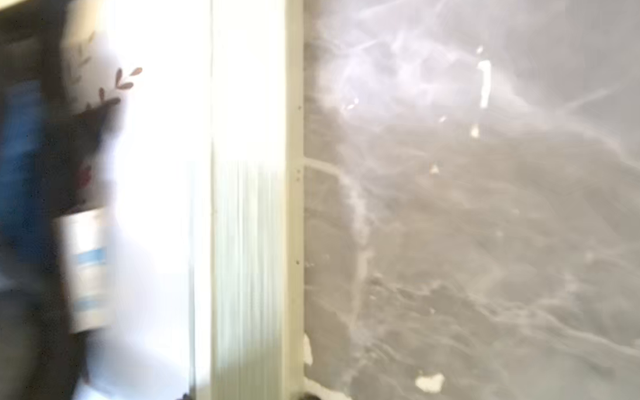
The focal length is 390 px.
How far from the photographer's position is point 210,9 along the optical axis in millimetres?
83

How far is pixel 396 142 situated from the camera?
9.4 cm

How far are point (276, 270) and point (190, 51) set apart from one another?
2.14 inches

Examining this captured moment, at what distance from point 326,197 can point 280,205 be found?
1.6 centimetres

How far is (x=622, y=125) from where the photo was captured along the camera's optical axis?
91 millimetres

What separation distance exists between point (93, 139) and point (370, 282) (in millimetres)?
79

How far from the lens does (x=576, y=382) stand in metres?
0.094

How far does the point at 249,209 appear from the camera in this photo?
0.083 m

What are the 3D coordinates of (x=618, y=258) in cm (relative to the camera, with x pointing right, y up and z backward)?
(5.6, -1.1, -9.2)

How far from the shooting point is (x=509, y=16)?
9.1cm

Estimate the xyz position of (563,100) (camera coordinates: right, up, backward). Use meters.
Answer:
(0.047, 0.019, -0.092)

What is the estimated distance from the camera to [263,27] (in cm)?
8.4

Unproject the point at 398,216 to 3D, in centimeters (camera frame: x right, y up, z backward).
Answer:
(1.6, -0.3, -9.5)

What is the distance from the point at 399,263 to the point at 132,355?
0.070 metres

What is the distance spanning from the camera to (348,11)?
9.4cm

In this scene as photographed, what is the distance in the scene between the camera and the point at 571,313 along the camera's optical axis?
0.093m

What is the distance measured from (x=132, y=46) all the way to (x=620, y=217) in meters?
0.113
